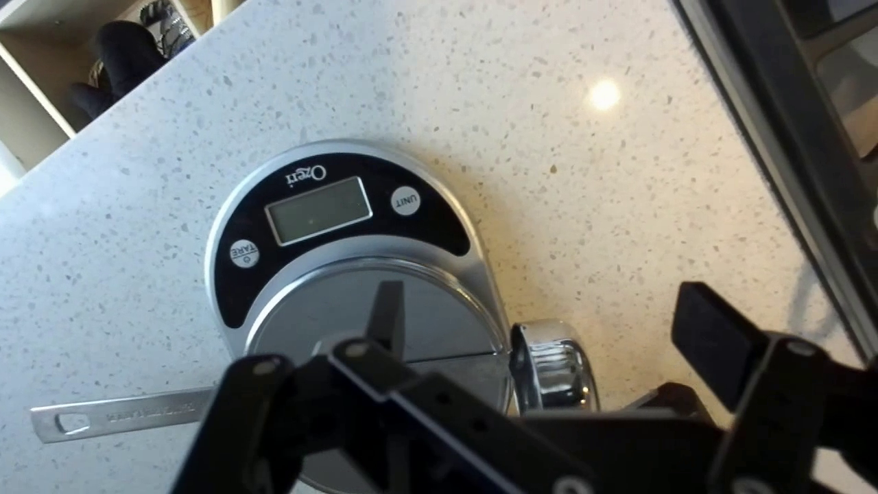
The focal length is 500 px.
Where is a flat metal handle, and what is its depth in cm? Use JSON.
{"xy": [131, 415], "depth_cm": 26.9}
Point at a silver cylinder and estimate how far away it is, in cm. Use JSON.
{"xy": [562, 367], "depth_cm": 20.3}
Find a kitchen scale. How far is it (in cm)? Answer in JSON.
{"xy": [377, 248], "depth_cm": 26.5}
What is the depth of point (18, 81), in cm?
89.1
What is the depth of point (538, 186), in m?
0.28
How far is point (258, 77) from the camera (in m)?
0.27
